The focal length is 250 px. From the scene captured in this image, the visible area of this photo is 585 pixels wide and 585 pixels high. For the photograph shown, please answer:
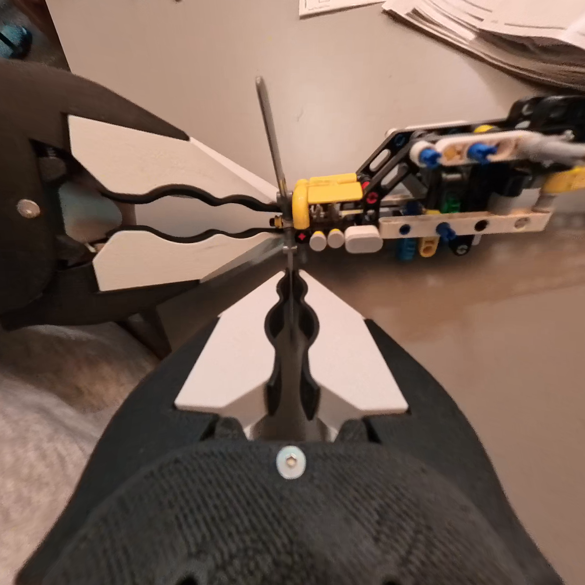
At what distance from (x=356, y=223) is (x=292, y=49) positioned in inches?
6.51

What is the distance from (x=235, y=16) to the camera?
0.650ft

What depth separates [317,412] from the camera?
0.075m

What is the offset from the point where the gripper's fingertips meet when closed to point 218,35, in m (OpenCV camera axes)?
(-0.060, -0.194, 0.047)

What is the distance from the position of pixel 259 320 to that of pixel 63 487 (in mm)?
103

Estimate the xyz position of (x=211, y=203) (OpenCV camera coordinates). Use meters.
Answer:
(-0.040, -0.044, 0.120)

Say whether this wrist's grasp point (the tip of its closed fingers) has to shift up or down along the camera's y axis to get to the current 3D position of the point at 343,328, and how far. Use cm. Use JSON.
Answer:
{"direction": "down", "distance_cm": 2.8}

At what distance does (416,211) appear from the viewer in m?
0.117

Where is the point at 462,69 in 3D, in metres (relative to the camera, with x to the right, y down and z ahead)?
(0.109, -0.143, 0.157)

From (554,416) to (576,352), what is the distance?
0.035m

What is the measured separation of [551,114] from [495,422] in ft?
0.462

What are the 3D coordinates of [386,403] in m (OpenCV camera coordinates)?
(0.025, 0.029, 0.065)

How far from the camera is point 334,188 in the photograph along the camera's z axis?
0.116 m

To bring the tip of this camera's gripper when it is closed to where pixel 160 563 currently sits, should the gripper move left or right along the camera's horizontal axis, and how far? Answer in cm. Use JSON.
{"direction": "left", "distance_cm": 2.1}

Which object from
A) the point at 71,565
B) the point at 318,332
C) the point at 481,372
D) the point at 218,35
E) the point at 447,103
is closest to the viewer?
the point at 71,565

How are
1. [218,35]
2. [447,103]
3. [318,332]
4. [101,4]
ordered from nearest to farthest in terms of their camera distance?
[318,332]
[447,103]
[218,35]
[101,4]

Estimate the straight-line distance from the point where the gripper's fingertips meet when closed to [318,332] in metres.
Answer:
0.071

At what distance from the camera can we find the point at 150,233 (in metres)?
0.107

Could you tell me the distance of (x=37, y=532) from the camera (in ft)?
0.290

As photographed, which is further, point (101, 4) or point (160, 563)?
point (101, 4)

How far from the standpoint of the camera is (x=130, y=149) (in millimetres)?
97

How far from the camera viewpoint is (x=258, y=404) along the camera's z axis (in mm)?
69

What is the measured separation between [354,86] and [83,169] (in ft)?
0.570

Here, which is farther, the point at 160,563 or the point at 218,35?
the point at 218,35

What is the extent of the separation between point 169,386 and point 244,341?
0.026 meters

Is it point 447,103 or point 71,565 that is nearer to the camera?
point 71,565

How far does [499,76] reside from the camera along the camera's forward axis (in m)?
0.152
